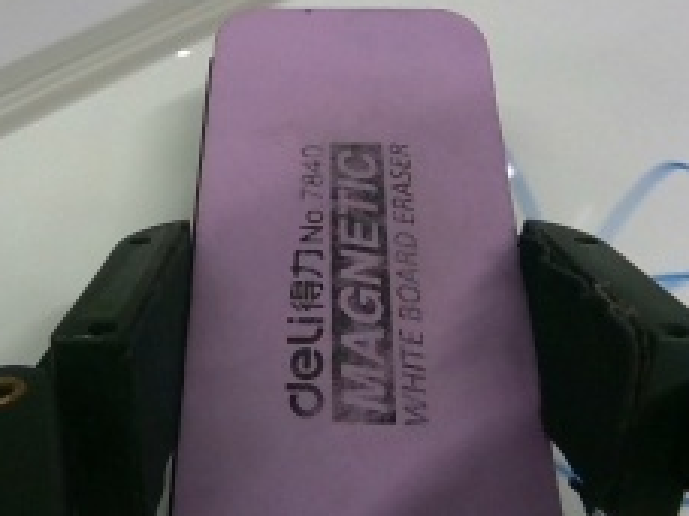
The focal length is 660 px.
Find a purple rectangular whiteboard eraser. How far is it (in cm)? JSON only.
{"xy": [367, 499], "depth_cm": 7.7}
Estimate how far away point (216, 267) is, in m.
0.09
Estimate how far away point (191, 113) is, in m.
0.15
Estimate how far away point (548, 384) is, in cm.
8.2
